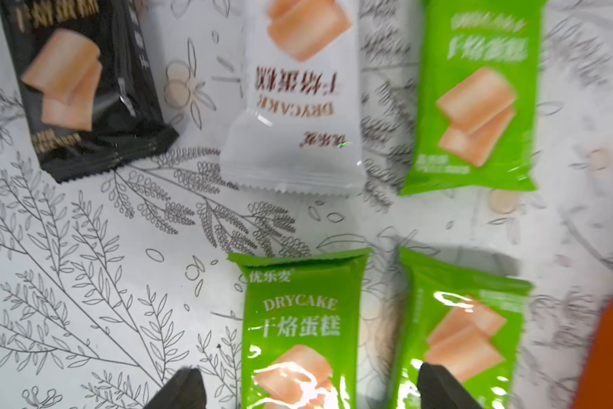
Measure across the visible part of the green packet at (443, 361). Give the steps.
Physical span ≈ 4.5 cm
Opposite edges: (396, 352), (512, 376)
Span in pixels = √((512 − 396)² + (376 − 352)²) = 118 px
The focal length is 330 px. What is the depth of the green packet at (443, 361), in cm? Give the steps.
Depth = focal length × physical span ÷ span in pixels = 330 × 4.5 ÷ 118 = 12.6 cm
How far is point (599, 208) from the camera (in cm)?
14.0
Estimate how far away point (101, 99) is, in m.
0.118
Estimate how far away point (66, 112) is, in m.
0.120
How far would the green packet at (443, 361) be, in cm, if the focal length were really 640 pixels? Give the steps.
Depth = focal length × physical span ÷ span in pixels = 640 × 4.5 ÷ 118 = 24.4 cm
